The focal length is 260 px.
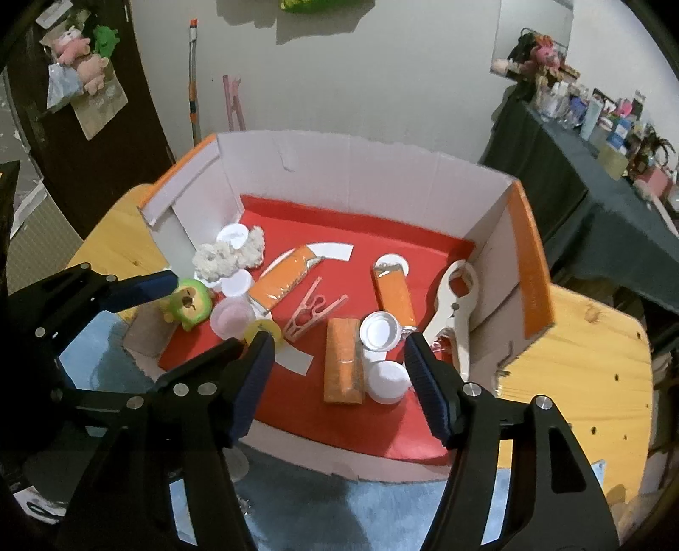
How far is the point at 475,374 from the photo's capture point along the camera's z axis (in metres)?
0.151

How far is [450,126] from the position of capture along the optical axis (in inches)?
30.62

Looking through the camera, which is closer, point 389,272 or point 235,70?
point 389,272

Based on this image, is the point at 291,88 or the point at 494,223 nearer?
the point at 494,223

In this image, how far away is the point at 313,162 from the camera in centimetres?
20.7

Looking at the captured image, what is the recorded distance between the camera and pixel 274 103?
81.1 centimetres

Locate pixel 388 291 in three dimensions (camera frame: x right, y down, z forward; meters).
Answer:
(0.040, 0.016, 0.209)

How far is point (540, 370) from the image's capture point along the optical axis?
17.5cm

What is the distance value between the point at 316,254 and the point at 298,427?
5.97 inches

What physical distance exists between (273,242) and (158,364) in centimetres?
16.1

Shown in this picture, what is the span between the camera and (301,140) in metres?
0.193

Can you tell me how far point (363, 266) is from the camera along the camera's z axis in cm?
23.4

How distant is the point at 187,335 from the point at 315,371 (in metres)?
0.112

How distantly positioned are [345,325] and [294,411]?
0.077m

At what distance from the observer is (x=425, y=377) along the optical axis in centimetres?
7.9

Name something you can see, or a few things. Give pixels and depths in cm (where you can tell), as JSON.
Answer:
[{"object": "red floor", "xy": [357, 238], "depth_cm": 25.1}, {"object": "blue cloth", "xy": [339, 508]}, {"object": "green toy", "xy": [192, 301], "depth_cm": 18.7}]

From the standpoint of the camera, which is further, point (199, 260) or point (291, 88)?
point (291, 88)

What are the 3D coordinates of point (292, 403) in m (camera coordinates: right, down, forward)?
(-0.035, 0.097, 0.171)
